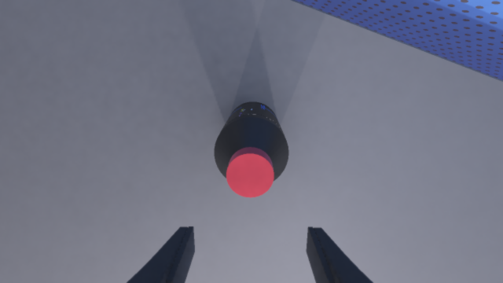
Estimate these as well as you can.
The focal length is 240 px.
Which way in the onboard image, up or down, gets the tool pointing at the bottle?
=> up
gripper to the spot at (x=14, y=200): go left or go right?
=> left
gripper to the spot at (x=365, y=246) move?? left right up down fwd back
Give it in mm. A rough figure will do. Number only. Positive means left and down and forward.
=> [-155, 154, 190]
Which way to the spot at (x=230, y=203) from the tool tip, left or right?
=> left
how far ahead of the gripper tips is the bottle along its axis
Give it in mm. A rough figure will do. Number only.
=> 73
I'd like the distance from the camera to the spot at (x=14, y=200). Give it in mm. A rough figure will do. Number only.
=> 317
